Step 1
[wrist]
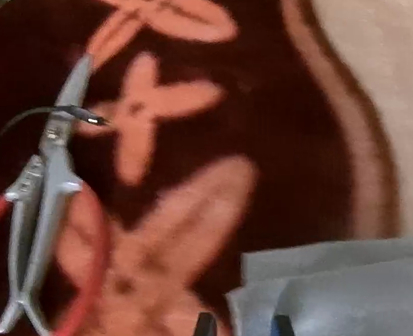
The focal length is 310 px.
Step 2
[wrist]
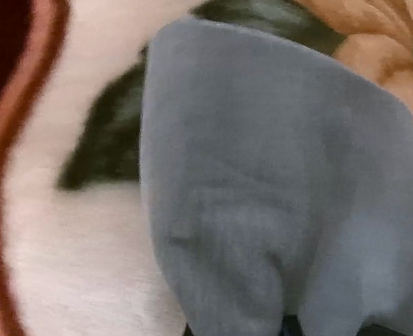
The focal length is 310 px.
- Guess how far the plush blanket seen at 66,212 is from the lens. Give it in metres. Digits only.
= 0.133
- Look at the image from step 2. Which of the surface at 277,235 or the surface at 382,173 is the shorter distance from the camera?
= surface at 277,235
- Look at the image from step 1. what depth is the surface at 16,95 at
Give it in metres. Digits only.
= 0.231
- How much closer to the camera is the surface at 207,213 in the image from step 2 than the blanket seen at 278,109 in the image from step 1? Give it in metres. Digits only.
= 0.072
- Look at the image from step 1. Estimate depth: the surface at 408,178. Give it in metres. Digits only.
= 0.144
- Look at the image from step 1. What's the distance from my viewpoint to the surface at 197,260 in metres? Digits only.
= 0.147
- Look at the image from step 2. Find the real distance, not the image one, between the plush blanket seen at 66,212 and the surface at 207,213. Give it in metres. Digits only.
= 0.070
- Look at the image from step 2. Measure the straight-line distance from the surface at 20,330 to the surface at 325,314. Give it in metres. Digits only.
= 0.138
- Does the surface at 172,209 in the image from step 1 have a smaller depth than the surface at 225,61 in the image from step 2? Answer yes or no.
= No
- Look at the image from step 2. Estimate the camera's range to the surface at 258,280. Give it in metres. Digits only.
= 0.105
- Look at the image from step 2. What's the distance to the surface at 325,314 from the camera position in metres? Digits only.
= 0.117
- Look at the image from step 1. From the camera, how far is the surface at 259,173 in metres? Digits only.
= 0.165
